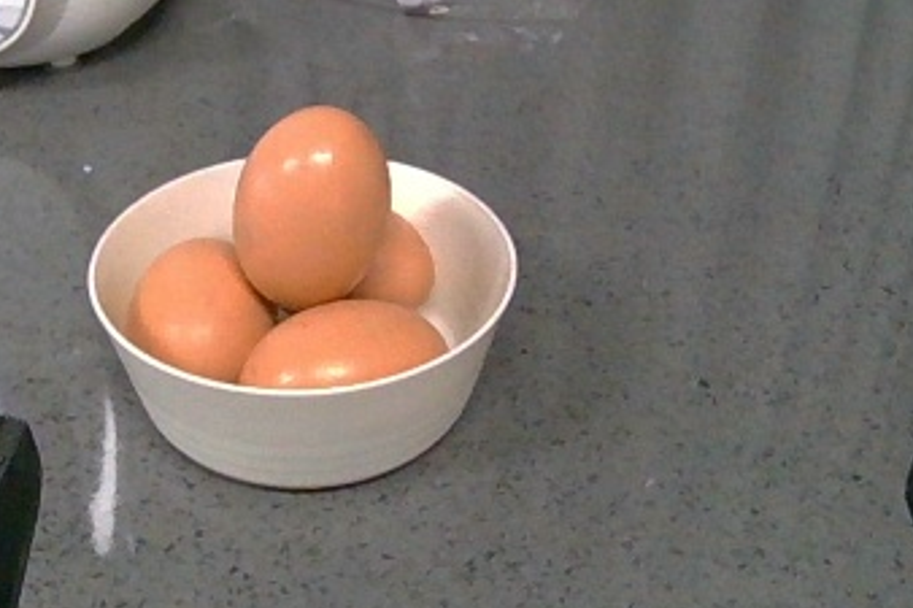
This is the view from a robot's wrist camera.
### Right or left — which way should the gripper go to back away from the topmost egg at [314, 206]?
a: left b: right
b

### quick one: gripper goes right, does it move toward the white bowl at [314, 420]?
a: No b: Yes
a

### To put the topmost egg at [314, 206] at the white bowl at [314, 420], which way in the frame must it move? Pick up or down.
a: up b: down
b

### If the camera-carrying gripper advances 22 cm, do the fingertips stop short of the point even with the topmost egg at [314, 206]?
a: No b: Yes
a

